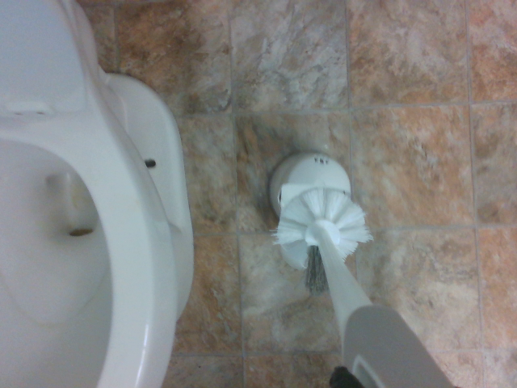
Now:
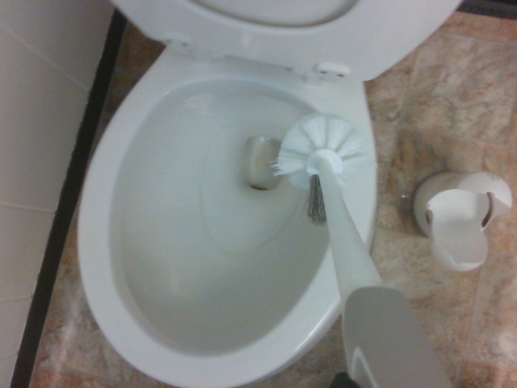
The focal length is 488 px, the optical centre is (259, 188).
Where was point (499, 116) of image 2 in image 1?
[335, 78]
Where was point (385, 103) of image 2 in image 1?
[212, 90]
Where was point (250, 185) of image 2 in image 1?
[71, 231]
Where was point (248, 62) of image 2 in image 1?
out of view
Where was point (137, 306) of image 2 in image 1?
out of view
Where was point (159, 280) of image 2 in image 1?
out of view
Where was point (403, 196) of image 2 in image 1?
[258, 192]
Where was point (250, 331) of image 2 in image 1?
out of view
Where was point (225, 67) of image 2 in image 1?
out of view
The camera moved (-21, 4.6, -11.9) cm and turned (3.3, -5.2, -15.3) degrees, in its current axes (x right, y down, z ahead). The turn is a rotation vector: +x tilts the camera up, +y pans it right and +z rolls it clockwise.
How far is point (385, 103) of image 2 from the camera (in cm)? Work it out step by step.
Match in image 1: (212, 90)
Lens distortion: small
Without the rotation = (212, 90) rotated by (-3.3, 5.2, 15.3) degrees = (280, 116)
Parallax in x = 280 - 385 = -105 px
Pixels from centre = 280 - 259 = 21 px
Depth = (focal length · move right - pixels from centre · move ahead) / parallax = (488 · (-21) - 21 · (-11.9)) / (-105) = (-10248 - (-249.9)) / (-105) = -9998.1 / (-105) = 95.2 cm
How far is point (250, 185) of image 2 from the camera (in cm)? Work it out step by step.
Match in image 1: (71, 231)
Lens distortion: small
Without the rotation = (71, 231) rotated by (-3.3, 5.2, 15.3) degrees = (111, 213)
Parallax in x = 111 - 250 = -139 px
Pixels from centre = 111 - 259 = -148 px
Depth = (focal length · move right - pixels from centre · move ahead) / parallax = (488 · (-21) - (-148) · (-11.9)) / (-139) = (-10248 - 1761.2) / (-139) = -12009.2 / (-139) = 86.4 cm
